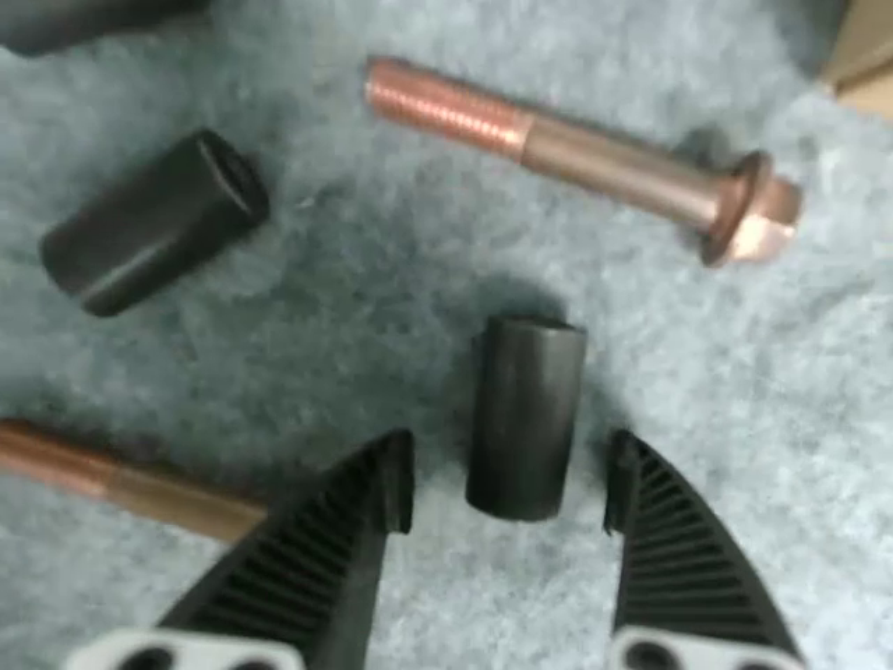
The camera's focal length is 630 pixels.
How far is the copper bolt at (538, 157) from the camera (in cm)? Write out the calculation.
Physical span ≈ 6.8 cm
Edges: (391, 120), (795, 224)
Apparent span = √((795 − 391)² + (224 − 120)²) = 417 px
Distance = focal length × physical span ÷ apparent span = 630 × 6.8 ÷ 417 = 10.3 cm
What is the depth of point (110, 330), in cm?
11.5
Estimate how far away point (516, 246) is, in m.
0.112
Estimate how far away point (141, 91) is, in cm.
11.0
